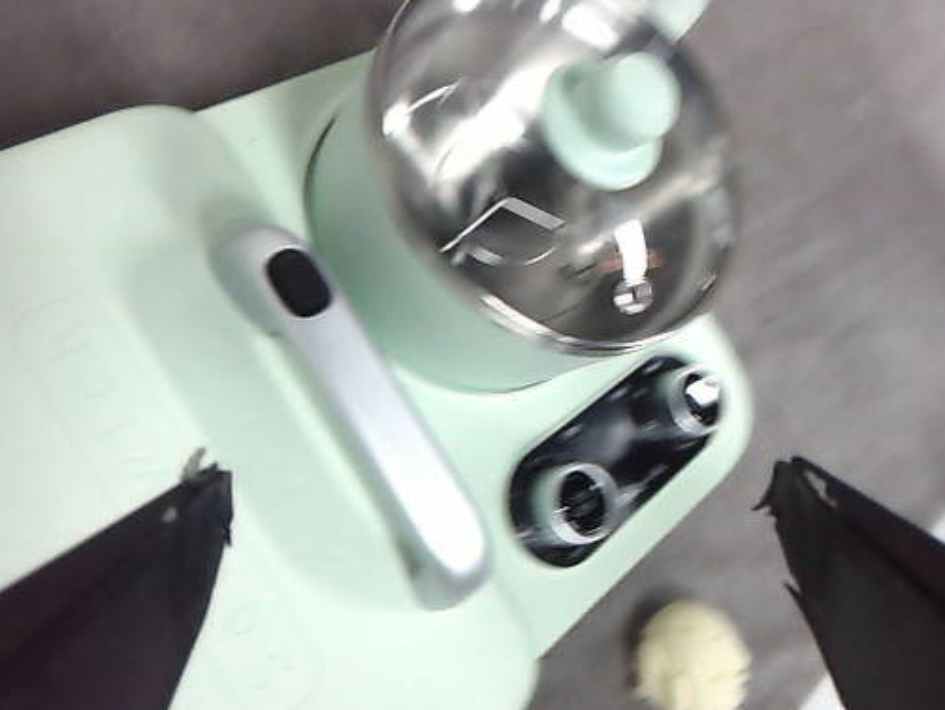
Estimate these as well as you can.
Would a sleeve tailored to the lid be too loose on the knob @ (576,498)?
Yes
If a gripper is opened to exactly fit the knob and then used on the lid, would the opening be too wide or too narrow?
Too narrow
